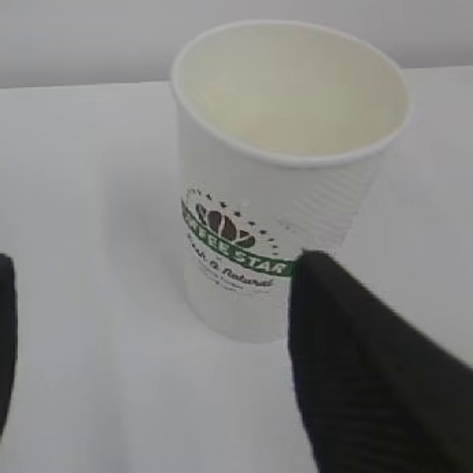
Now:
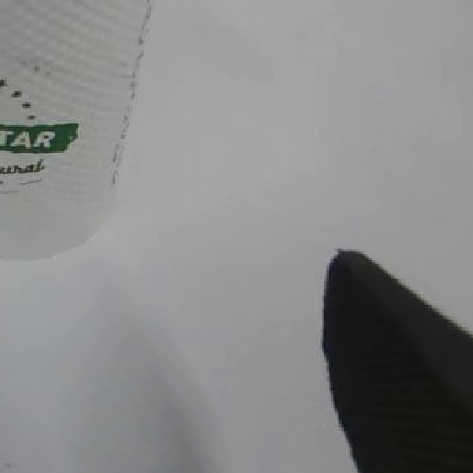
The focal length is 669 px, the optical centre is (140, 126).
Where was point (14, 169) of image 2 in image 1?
[252, 282]
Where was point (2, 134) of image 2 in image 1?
[253, 259]
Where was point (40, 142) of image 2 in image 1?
[275, 269]
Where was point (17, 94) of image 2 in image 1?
[271, 240]
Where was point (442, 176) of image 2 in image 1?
out of view
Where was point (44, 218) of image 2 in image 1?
[261, 316]
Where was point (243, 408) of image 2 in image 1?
out of view
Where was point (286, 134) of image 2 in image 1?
[459, 288]
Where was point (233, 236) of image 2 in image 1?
hidden
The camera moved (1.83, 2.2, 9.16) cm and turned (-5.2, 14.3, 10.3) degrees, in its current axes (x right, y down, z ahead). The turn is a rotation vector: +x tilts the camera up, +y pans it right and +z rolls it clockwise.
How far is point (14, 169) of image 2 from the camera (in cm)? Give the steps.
In image 1: (252, 282)
Lens distortion: small
Corrected for the turn = (252, 282) rotated by (5.2, -14.3, -10.3) degrees = (104, 210)
Parallax in x = 104 - 14 = 90 px
Pixels from centre = 104 - 140 = -36 px
Depth = (focal length · move right - pixels from centre · move ahead) / parallax = (669 · 1.83 - (-36) · 9.16) / 90 = (1224.27 - (-329.76)) / 90 = 1554.03 / 90 = 17.3 cm
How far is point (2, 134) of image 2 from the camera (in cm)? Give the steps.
In image 1: (253, 259)
Lens distortion: small
Corrected for the turn = (253, 259) rotated by (5.2, -14.3, -10.3) degrees = (101, 189)
Parallax in x = 101 - 2 = 99 px
Pixels from centre = 101 - 140 = -39 px
Depth = (focal length · move right - pixels from centre · move ahead) / parallax = (669 · 1.83 - (-39) · 9.16) / 99 = (1224.27 - (-357.24)) / 99 = 1581.51 / 99 = 16.0 cm
